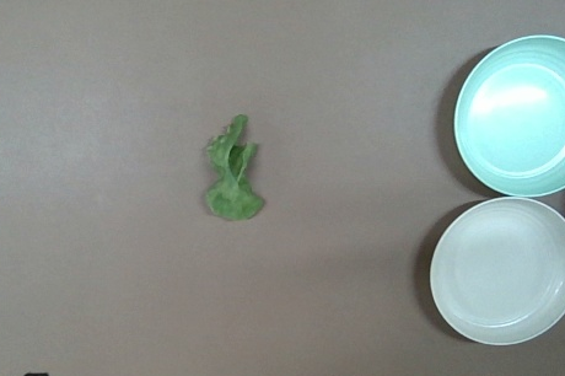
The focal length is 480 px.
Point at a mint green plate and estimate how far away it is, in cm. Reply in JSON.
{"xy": [532, 111], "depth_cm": 60.7}
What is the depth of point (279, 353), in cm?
65.5
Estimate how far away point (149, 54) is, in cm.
60.3
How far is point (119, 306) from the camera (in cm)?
64.6
